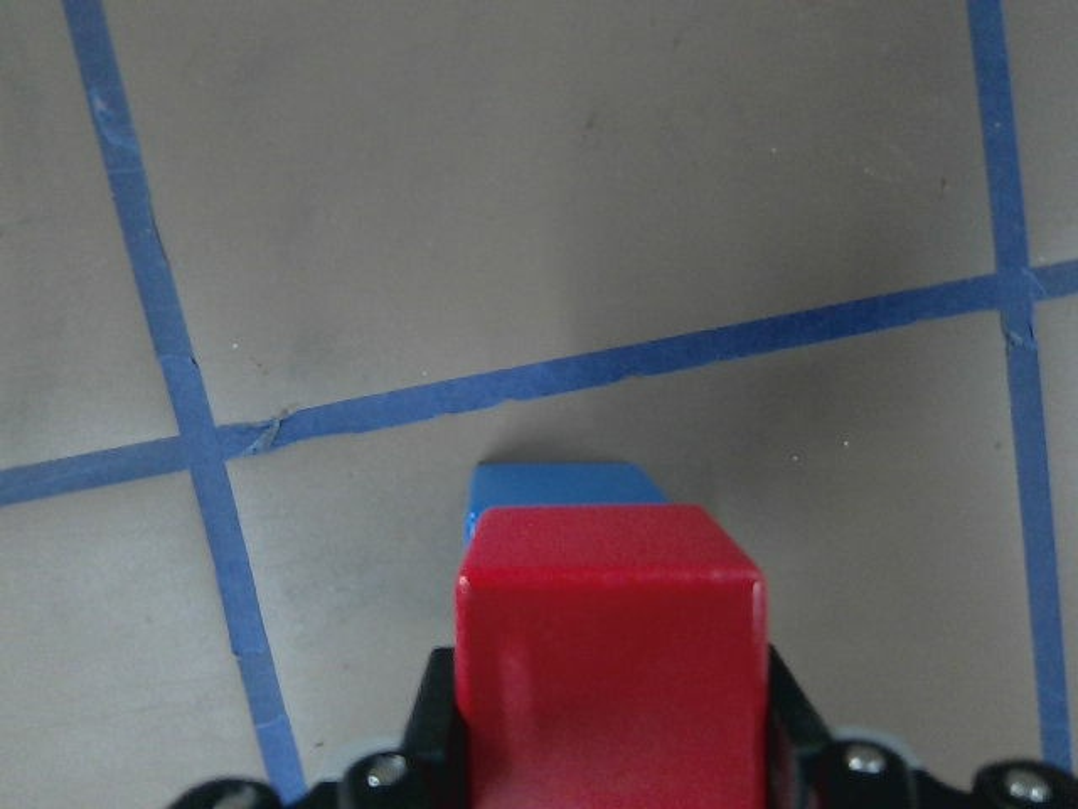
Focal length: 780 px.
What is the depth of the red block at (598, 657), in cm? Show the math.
Real size ≈ 4.9 cm
Edges: (455, 657), (765, 657)
Size in pixels = 765 - 455 = 310 px
Depth = focal length × real size / size in pixels = 780 × 4.9 / 310 = 12.3 cm
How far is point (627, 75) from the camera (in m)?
0.209
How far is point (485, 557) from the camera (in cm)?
12.9
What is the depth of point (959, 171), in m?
0.218
